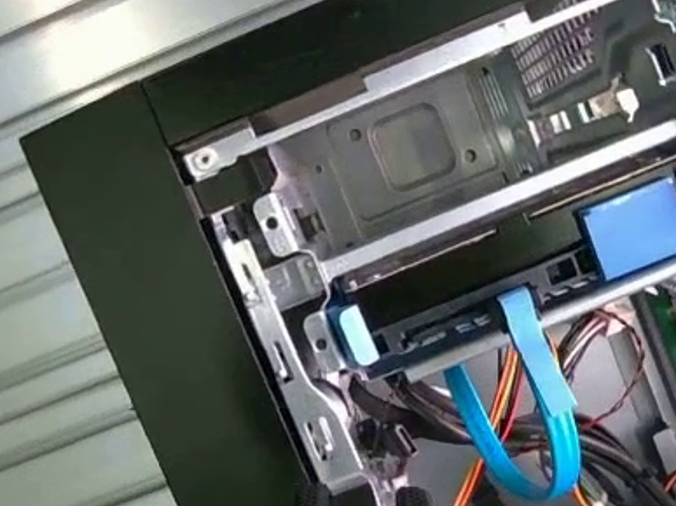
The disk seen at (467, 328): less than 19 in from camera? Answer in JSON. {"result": true}
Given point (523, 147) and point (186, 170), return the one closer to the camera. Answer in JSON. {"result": "point (186, 170)"}
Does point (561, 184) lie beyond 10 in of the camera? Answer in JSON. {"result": false}
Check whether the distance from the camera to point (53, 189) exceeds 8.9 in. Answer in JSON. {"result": false}
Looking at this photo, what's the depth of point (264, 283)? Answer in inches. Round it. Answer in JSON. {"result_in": 7}
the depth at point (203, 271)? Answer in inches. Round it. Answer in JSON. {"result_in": 7}
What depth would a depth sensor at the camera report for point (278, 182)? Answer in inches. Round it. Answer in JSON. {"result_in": 8}
